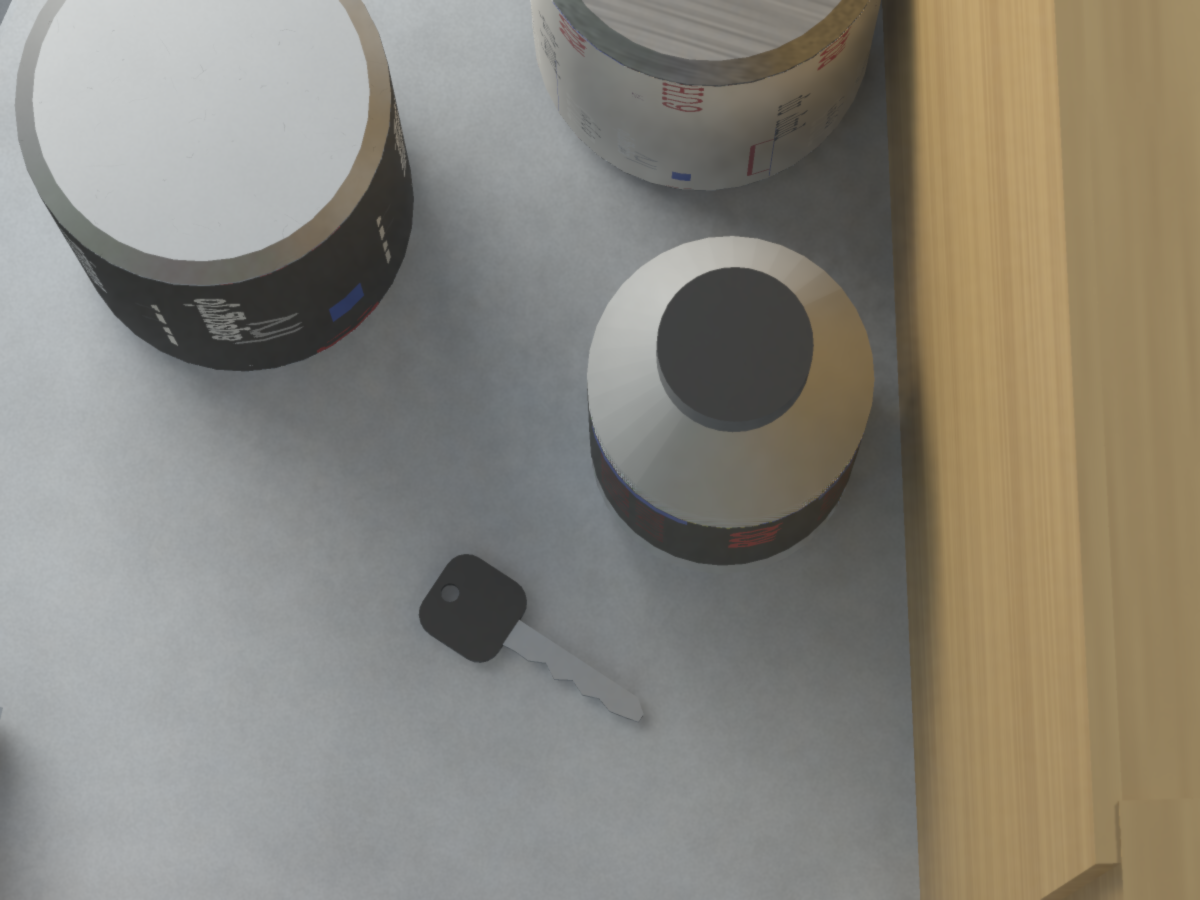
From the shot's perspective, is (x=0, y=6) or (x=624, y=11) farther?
(x=0, y=6)

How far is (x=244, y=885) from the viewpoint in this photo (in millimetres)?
1017

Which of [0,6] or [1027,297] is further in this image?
[0,6]

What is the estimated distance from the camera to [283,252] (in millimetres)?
927

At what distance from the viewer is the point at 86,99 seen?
930mm

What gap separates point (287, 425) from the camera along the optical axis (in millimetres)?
1032

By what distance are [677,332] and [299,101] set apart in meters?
0.090

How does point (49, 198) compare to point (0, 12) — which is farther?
point (0, 12)

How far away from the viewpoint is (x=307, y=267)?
3.089 feet

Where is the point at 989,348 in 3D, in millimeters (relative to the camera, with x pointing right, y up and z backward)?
(65, 17, -790)

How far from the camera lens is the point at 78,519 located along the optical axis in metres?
1.029

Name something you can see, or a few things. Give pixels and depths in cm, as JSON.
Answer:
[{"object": "can", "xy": [221, 168], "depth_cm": 92.8}, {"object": "key", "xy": [500, 625], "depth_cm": 102.2}]

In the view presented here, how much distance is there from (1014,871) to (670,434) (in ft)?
0.580

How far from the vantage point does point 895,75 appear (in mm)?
1008

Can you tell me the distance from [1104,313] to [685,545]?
1.118ft

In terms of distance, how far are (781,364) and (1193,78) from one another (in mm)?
254

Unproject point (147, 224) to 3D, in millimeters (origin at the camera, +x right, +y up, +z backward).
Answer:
(-88, 44, -926)

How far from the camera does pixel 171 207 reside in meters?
0.927
